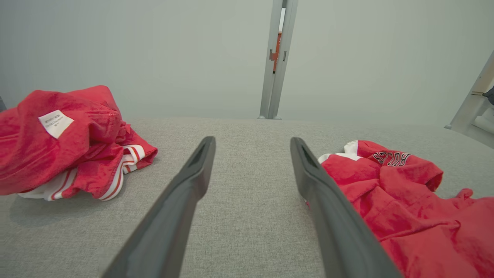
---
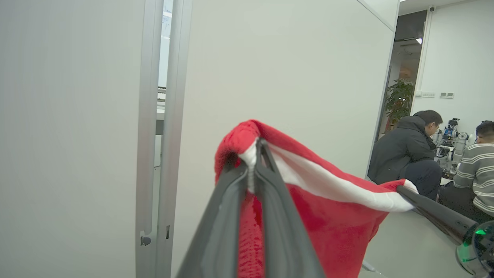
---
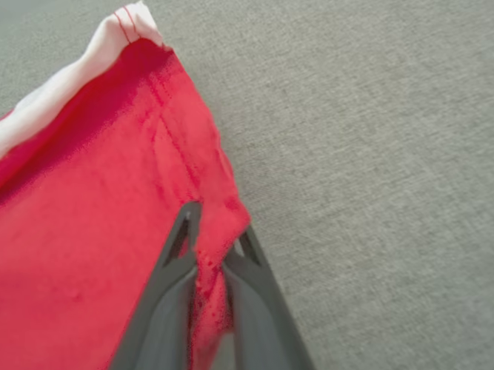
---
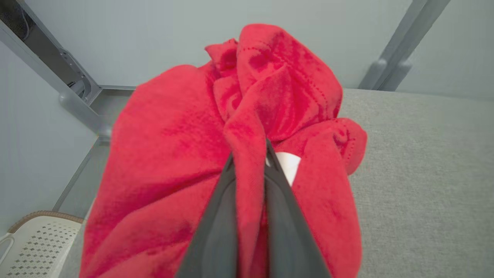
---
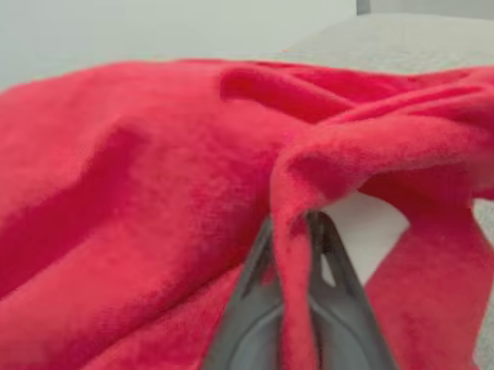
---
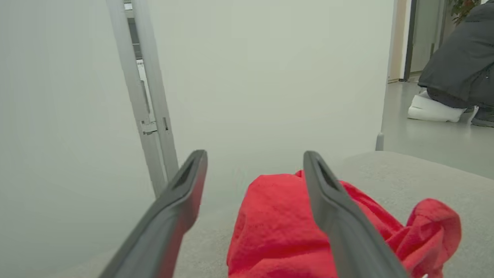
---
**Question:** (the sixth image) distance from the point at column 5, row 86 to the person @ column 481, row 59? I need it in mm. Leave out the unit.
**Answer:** 2417

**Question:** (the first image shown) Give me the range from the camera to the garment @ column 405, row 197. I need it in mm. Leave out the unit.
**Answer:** 228

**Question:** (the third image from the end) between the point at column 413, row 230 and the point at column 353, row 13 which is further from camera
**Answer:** point at column 353, row 13

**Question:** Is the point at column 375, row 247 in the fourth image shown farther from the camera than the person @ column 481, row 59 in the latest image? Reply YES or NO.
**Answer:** NO.

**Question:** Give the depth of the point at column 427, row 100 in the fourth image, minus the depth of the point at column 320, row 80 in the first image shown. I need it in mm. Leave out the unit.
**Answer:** -487

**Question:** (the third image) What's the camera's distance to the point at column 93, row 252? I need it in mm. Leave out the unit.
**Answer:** 125

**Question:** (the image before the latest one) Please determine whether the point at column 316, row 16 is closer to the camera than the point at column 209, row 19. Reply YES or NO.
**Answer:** NO.

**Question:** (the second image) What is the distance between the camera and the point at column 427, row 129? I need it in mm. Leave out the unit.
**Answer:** 1665

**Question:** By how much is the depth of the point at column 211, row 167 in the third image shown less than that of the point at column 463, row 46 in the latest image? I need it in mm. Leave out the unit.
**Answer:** 1530

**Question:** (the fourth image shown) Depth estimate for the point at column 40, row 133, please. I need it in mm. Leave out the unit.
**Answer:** 401

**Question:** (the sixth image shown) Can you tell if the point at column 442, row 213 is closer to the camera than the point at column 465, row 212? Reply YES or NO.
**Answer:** YES.

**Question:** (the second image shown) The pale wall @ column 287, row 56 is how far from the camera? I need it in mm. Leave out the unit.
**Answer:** 557

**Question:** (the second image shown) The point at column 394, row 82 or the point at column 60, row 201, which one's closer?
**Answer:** point at column 60, row 201

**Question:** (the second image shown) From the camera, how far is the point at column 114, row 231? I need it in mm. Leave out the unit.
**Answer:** 385

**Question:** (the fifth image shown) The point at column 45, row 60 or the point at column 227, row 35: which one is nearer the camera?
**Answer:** point at column 45, row 60

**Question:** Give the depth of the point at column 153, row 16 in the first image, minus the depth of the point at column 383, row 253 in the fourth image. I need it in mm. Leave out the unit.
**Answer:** 427

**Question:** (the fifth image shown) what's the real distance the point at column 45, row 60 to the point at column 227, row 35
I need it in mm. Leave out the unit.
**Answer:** 305

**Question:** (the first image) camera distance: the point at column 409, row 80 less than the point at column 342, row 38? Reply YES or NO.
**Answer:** NO.

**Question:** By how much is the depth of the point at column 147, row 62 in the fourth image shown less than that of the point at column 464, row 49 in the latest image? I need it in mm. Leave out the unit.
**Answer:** 1049

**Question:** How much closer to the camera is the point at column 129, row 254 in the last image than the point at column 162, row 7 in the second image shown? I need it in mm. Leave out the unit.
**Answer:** 297

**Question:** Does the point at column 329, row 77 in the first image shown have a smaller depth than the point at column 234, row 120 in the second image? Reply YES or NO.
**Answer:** NO.

